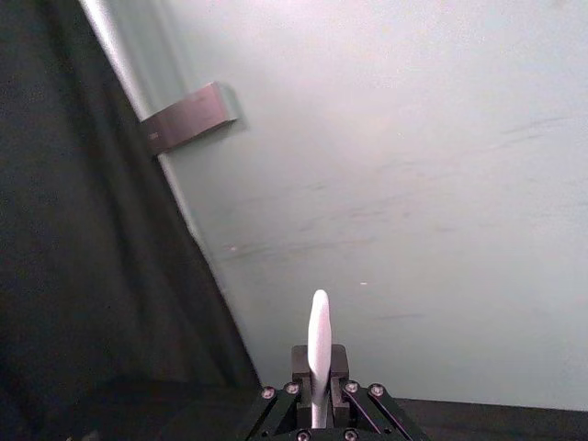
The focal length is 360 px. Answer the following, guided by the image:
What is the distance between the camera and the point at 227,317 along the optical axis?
99.5 cm

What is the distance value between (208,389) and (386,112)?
2.045 ft

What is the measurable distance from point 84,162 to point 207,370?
0.630m

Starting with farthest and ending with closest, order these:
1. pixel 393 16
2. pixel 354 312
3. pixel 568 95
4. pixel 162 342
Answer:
pixel 162 342 → pixel 354 312 → pixel 393 16 → pixel 568 95

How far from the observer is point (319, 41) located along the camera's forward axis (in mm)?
683

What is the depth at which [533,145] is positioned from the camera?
1.933ft

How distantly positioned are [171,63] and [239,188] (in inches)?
13.07

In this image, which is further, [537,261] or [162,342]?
[162,342]

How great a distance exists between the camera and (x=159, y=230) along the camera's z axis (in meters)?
0.929

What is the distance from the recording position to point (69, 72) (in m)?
0.825

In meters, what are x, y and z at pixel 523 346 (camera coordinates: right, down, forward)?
(0.452, 0.248, 0.705)

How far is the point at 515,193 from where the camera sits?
62.3cm

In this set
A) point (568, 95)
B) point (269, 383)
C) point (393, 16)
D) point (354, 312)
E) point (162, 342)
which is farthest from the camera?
point (269, 383)

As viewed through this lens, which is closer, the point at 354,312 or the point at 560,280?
the point at 560,280

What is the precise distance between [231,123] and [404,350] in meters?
0.655

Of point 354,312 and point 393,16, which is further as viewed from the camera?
point 354,312

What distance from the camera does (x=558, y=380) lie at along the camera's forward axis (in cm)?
69.8

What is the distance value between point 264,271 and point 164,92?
1.666 feet

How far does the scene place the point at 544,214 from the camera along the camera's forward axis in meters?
0.614

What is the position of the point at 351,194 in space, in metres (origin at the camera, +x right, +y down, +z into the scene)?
(0.121, -0.056, 0.757)

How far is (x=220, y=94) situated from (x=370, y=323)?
0.616 metres

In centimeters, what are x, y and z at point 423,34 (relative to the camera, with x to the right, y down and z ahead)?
(21.9, -31.6, 60.6)

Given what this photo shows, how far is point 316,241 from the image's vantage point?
832 mm
